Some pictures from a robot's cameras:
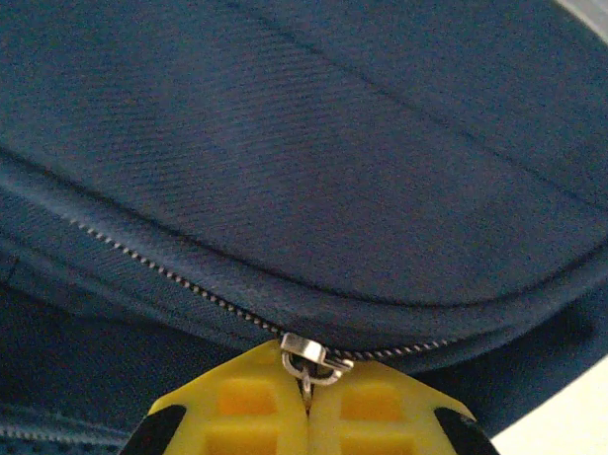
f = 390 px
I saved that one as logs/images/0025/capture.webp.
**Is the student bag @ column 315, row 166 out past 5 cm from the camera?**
Yep.

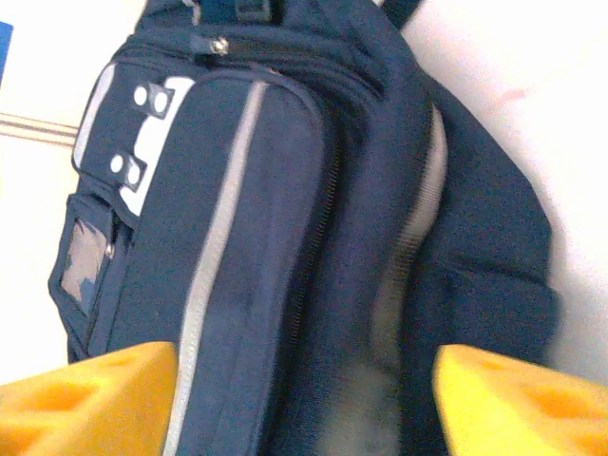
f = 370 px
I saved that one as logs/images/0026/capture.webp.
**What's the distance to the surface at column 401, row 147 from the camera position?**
Somewhere near 13.0 cm.

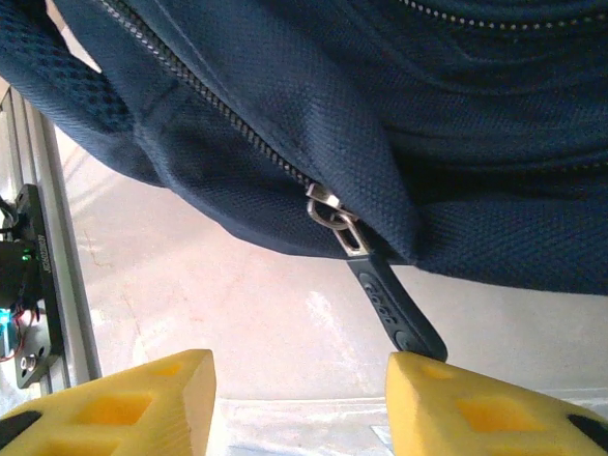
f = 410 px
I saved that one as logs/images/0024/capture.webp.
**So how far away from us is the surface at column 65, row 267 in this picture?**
Close to 34.8 cm.

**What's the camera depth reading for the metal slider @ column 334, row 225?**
About 8.8 cm from the camera.

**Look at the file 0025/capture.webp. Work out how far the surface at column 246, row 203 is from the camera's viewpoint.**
Approximately 6.8 cm.

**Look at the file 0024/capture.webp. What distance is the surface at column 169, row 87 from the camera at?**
Estimated at 8.7 cm.

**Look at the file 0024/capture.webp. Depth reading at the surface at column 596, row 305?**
12.2 cm.

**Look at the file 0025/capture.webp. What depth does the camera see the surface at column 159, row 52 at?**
Its depth is about 6.6 cm.

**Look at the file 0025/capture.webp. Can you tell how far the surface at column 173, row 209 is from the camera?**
Estimated at 6.8 cm.

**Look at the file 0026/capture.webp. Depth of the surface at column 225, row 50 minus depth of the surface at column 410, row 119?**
The surface at column 225, row 50 is farther by 10.8 cm.

